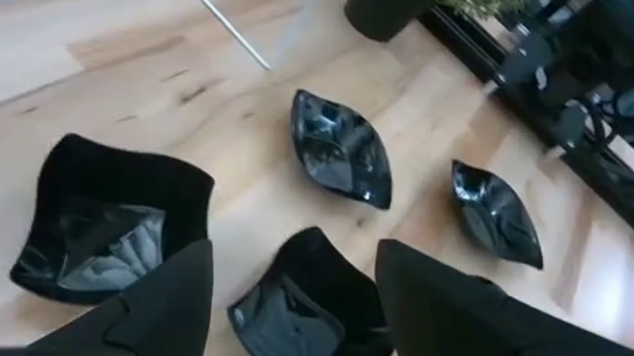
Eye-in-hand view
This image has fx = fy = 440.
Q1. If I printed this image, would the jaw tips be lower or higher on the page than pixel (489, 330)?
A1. higher

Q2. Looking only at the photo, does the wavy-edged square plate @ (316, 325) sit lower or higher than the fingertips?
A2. lower

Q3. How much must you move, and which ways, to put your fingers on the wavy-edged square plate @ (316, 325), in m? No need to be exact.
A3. right 0.02 metres / down 0.11 metres / forward 0.12 metres

